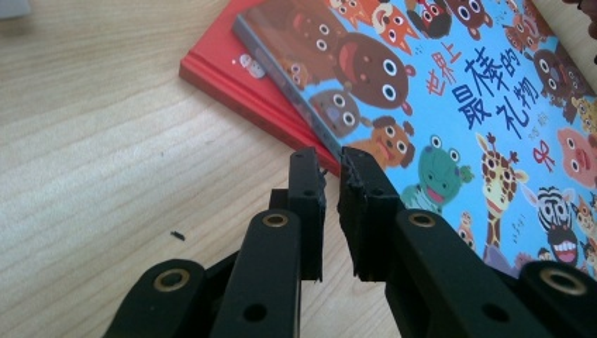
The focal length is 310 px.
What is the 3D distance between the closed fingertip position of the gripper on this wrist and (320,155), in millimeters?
36

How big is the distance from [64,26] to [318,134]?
114 millimetres

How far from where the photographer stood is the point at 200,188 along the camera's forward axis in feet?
0.420

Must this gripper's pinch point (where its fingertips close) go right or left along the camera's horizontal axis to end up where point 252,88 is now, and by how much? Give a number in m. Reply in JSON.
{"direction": "left", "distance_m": 0.031}

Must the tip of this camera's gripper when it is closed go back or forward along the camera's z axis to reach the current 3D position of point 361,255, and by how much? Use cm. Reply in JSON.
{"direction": "back", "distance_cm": 3.2}

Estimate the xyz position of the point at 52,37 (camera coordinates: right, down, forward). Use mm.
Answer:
(-96, -51, 118)

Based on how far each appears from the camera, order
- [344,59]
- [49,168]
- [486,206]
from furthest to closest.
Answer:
[486,206] → [344,59] → [49,168]

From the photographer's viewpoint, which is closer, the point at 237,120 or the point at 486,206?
the point at 237,120

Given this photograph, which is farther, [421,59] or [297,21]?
[421,59]

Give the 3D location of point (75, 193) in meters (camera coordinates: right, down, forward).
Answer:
(-0.080, 0.009, 0.109)

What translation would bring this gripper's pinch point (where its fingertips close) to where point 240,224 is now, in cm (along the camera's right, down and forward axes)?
(-3.5, 2.2, 2.0)

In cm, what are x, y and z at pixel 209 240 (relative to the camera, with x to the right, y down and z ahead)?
(-3.6, 2.9, 12.4)

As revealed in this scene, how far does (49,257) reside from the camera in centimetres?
10.1

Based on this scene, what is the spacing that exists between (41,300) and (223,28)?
0.407 ft

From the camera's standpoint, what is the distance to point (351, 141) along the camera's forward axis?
144 millimetres

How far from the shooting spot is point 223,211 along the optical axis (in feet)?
0.425

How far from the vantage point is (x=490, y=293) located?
0.051 meters

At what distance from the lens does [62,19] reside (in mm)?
121

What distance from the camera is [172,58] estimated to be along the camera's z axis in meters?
0.137

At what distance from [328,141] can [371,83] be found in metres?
0.044

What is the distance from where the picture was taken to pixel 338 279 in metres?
0.145

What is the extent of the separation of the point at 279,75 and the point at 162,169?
66 mm

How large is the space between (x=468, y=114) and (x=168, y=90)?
17.8 cm

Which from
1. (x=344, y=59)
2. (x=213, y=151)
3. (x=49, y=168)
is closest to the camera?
(x=49, y=168)

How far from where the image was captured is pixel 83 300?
0.335 feet

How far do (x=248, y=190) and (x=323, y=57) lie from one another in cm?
7.6

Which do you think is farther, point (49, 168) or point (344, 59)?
point (344, 59)
